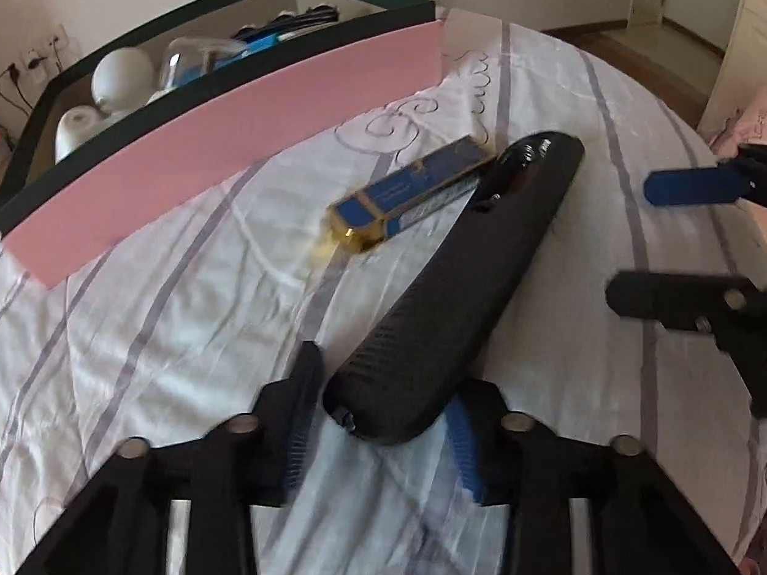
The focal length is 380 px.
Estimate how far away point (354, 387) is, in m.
0.10
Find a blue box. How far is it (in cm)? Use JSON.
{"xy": [409, 200], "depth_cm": 14.8}
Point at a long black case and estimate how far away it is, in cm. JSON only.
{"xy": [446, 292], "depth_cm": 11.1}
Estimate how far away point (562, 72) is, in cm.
22.5
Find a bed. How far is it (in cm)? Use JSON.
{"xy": [140, 342], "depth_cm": 13.0}
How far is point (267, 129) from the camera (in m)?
0.18
